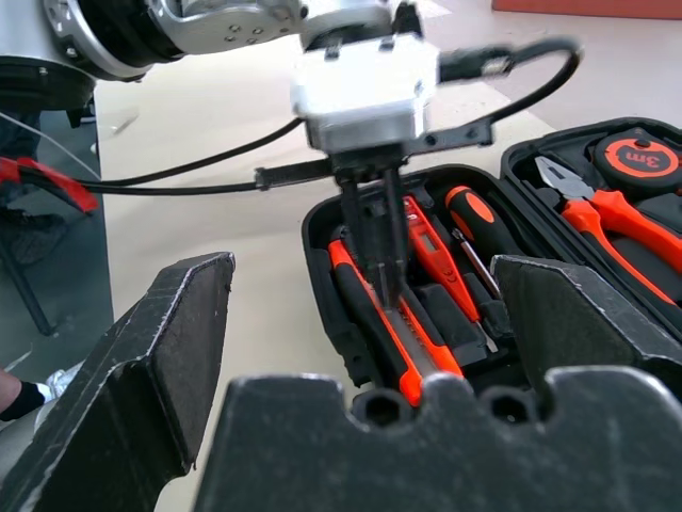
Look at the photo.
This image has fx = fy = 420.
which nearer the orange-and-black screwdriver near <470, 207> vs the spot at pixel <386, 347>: spot at pixel <386, 347>
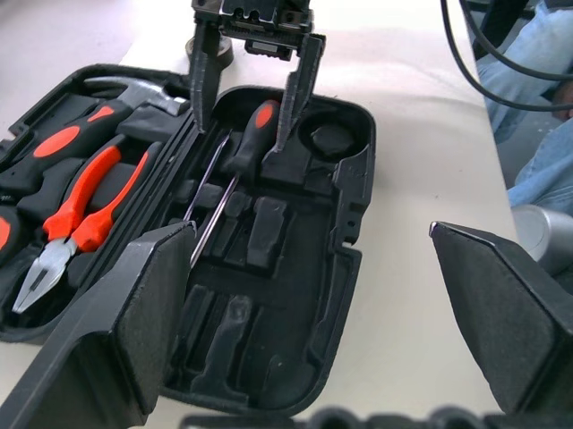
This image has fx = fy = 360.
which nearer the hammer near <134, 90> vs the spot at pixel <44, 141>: spot at pixel <44, 141>
